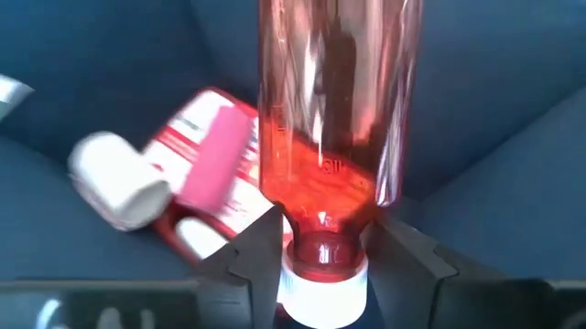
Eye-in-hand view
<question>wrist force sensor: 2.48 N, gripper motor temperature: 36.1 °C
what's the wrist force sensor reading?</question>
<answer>2.48 N</answer>
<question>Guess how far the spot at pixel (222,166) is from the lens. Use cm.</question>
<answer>roughly 29.8cm</answer>
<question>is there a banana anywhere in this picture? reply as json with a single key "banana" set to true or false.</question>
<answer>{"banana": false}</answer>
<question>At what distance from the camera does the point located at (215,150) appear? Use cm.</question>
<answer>roughly 30.2cm</answer>
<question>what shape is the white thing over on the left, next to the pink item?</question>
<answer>it's roughly a cylinder.</answer>
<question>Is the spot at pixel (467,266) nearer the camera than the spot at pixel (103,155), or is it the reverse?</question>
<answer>the spot at pixel (467,266)</answer>
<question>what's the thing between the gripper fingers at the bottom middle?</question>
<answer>it's a clear reddish bottle with a white cap, held upside down.</answer>
